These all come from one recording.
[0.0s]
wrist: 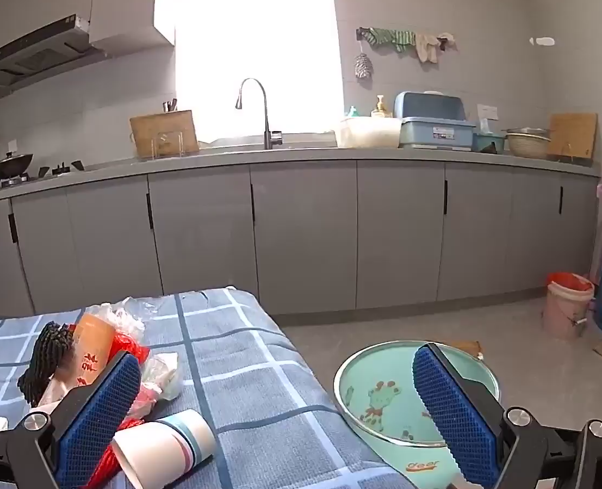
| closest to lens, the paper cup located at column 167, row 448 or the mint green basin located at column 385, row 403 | The paper cup. |
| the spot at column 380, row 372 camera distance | 479 millimetres. |
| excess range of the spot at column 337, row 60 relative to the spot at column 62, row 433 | 1640 millimetres. |
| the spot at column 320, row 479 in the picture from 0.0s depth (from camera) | 247 millimetres. |
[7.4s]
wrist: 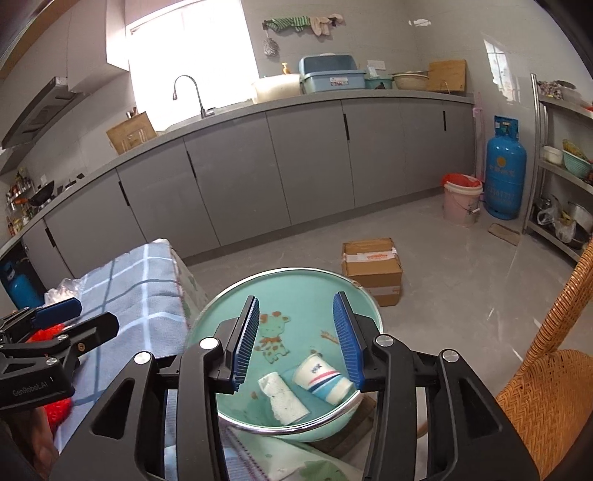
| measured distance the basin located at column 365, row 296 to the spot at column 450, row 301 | 733 millimetres. |
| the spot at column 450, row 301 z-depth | 714 millimetres. |
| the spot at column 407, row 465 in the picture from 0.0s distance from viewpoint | 292 millimetres. |
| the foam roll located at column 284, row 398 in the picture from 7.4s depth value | 323 millimetres. |
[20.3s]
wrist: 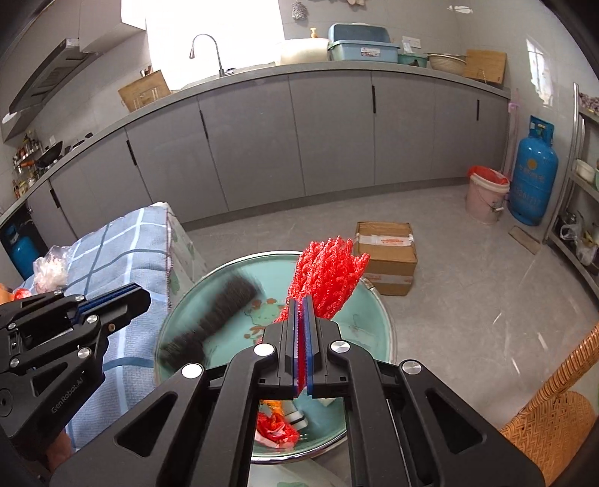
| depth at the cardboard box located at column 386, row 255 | 690 millimetres. |
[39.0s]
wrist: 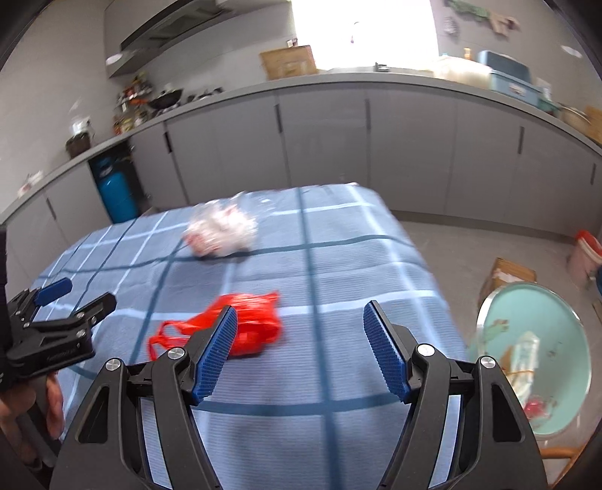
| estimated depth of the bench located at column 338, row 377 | 170 millimetres. |
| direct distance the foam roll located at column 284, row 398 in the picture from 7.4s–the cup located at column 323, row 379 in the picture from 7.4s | 84 millimetres. |
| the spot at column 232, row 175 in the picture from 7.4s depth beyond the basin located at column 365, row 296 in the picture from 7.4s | 851 millimetres. |
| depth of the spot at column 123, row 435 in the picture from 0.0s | 218 millimetres. |
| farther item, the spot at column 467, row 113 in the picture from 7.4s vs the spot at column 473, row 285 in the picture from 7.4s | The spot at column 467, row 113 in the picture from 7.4s. |
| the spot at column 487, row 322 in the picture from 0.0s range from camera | 1407 millimetres. |
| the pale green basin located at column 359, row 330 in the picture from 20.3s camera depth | 234 millimetres. |
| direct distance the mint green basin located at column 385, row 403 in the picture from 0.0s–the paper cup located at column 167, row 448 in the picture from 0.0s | 375 millimetres. |
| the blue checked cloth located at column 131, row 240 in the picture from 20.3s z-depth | 339 millimetres. |
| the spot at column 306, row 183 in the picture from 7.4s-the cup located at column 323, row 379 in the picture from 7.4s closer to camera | The cup located at column 323, row 379 in the picture from 7.4s. |
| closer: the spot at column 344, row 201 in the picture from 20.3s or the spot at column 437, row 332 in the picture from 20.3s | The spot at column 437, row 332 in the picture from 20.3s. |
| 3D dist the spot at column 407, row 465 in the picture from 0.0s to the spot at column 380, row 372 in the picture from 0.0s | 192 millimetres. |
